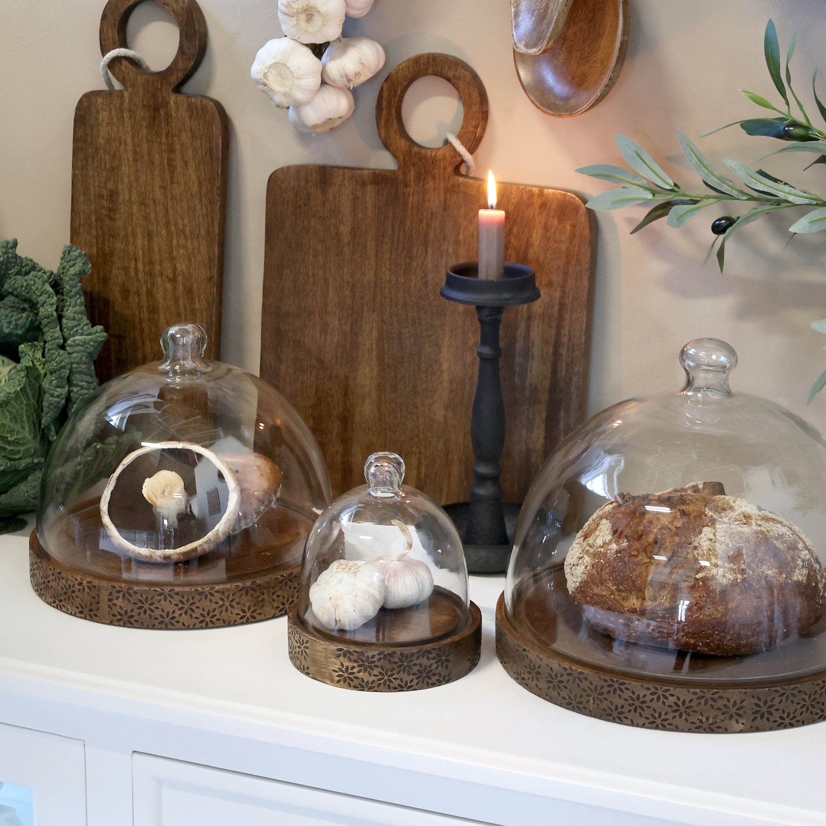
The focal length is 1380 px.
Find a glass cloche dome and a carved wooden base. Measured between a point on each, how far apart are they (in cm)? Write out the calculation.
Glass cloche dome: at (182, 475), depth ≈ 104.9 cm
Carved wooden base: at (160, 597), depth ≈ 103.6 cm
Difference across the image ≈ 9.2 cm
Depth difference = 104.9 - 103.6 = 1.3 cm
Distance = sqrt(difference across the image^2 + depth difference^2) = sqrt(9.2^2 + 1.3^2) = 9.3 cm
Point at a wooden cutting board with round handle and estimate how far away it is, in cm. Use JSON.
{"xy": [396, 309], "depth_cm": 124.3}
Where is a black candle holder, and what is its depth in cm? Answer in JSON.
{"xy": [488, 414], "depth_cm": 115.2}
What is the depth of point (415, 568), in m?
0.979
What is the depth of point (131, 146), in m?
1.296
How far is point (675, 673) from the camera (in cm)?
92.0
